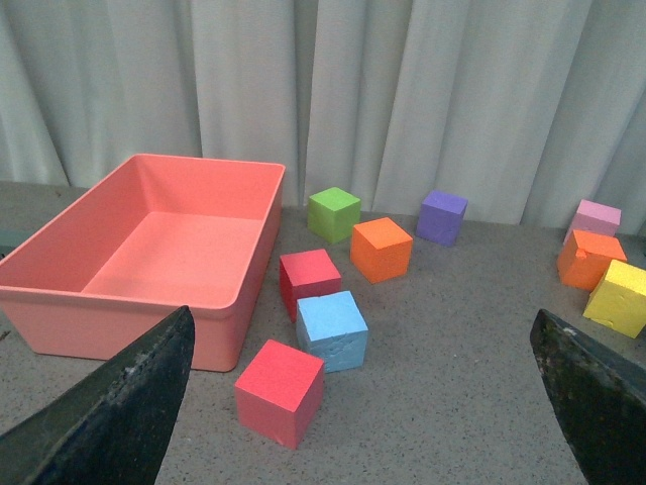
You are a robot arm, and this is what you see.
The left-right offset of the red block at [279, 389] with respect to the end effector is 5 cm to the left.
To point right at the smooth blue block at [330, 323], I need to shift 0 cm to the left and 20 cm down.
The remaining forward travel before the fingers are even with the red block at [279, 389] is 15 cm.
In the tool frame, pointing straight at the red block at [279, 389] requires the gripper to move down.
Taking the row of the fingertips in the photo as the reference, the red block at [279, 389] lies below it.
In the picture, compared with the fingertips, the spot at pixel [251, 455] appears lower.
